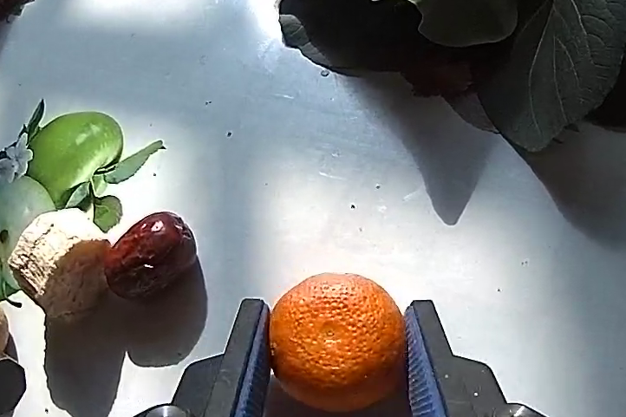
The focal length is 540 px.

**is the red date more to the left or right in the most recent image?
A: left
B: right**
A: left

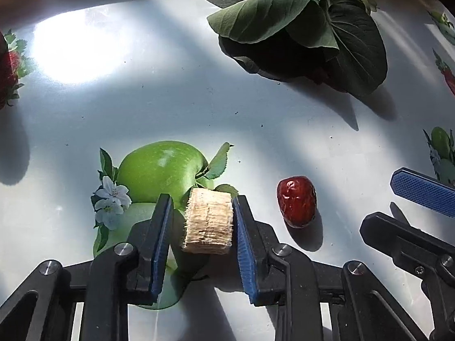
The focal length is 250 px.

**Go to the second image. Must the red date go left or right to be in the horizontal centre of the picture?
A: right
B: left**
B: left

